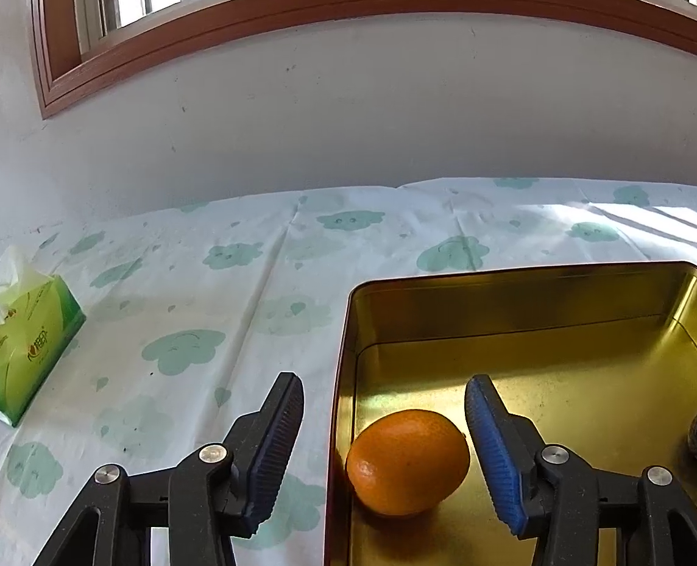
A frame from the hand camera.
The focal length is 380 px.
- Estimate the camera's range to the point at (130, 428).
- Approximately 7.6 inches.
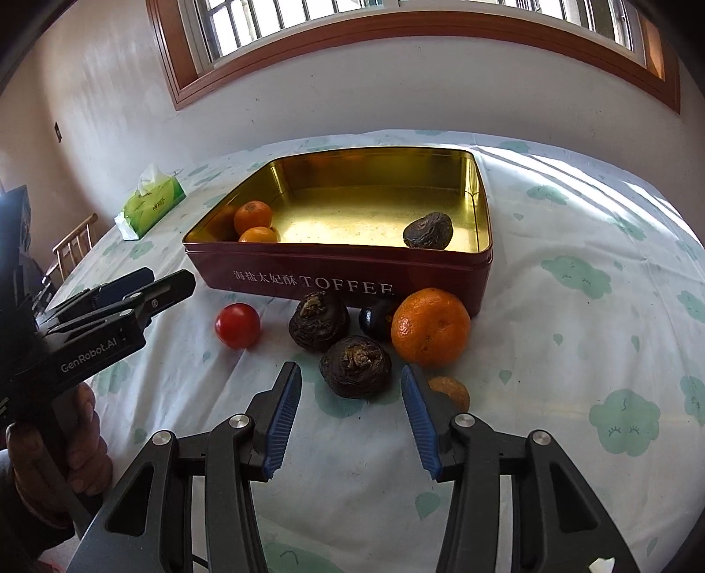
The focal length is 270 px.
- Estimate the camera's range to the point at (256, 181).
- Approximately 11.0 inches.
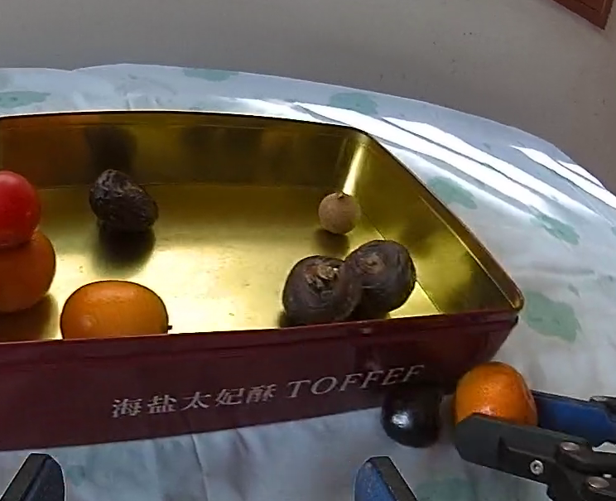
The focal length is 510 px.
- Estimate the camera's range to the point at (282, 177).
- Approximately 13.2 inches.
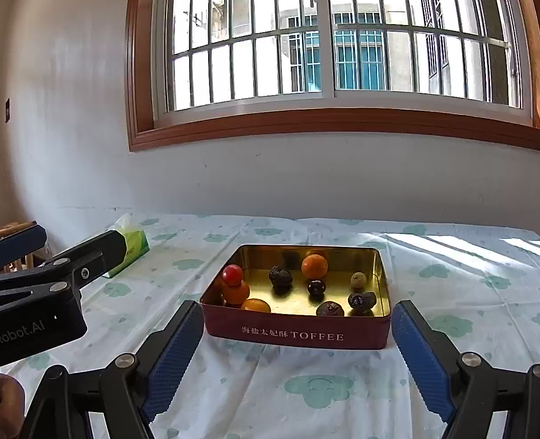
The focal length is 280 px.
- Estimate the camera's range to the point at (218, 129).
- Approximately 32.9 inches.
